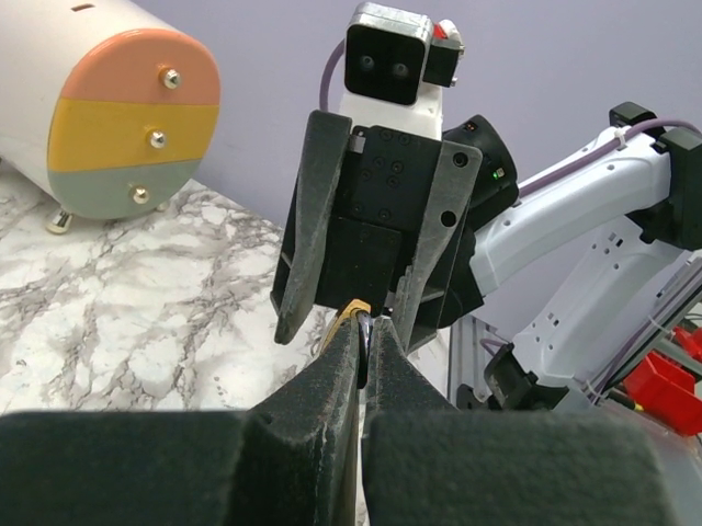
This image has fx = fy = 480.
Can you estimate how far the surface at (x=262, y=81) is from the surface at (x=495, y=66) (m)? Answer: 0.36 meters.
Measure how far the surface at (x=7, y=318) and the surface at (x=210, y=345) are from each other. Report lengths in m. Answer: 0.18 meters.
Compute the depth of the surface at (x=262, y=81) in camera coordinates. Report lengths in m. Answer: 0.77 meters.
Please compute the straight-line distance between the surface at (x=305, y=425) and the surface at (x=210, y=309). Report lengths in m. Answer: 0.54 meters.
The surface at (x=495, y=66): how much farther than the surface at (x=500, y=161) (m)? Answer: 0.37 meters.
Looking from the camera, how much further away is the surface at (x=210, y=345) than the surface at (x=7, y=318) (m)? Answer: 0.08 meters.
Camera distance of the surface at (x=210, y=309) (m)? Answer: 0.59 meters.
